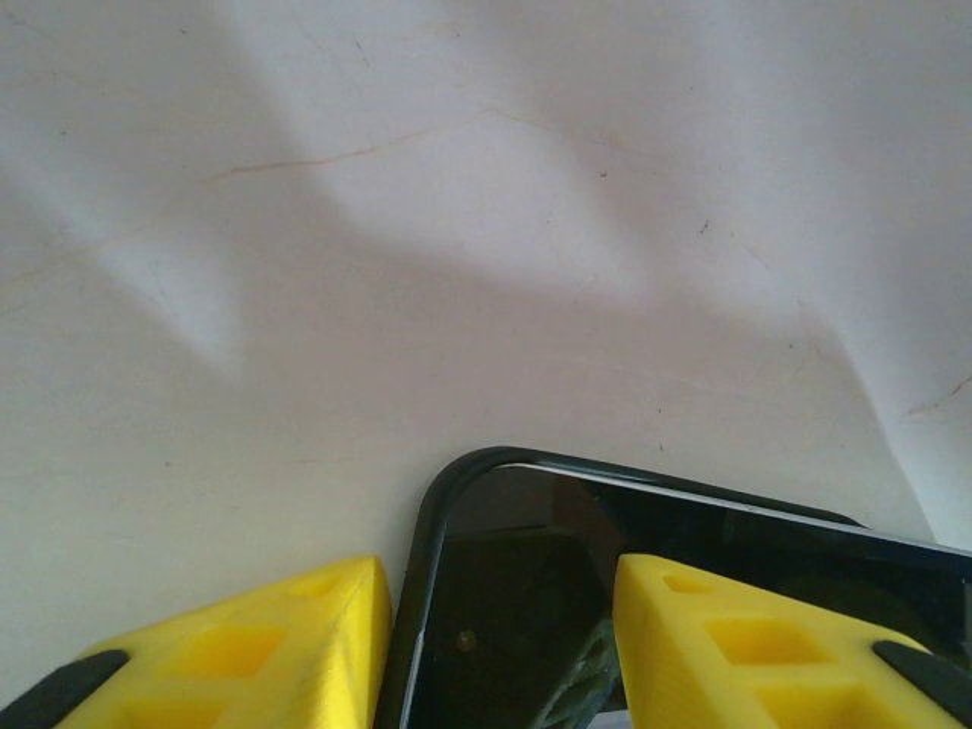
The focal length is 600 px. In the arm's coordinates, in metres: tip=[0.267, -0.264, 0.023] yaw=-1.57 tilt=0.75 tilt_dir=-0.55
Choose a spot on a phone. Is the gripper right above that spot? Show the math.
Phone: pixel (501, 609)
Spot straight below the gripper: (474, 577)
Error right in the picture ≈ 0.005 m
Error up in the picture ≈ -0.006 m
Picture right, in the arm's axes = (cos(yaw), sin(yaw)) = (cos(-1.57), sin(-1.57)) = (0.001, -1.000)
Picture up, in the arm's axes = (-sin(yaw), cos(yaw)) = (1.000, 0.001)
Move = error right × picture right + error up × picture up = 0.005 × (0.001, -1.000) + (-0.006) × (1.000, 0.001) = (-0.006, -0.005) m
New position = tip + move = (0.267, -0.264) + (-0.006, -0.005) = (0.261, -0.269) m
Length of the move = √((-0.006)² + (-0.005)²) = 0.008 m
Lined up (within 0.02 m)? 0.008 < 0.02, so yes
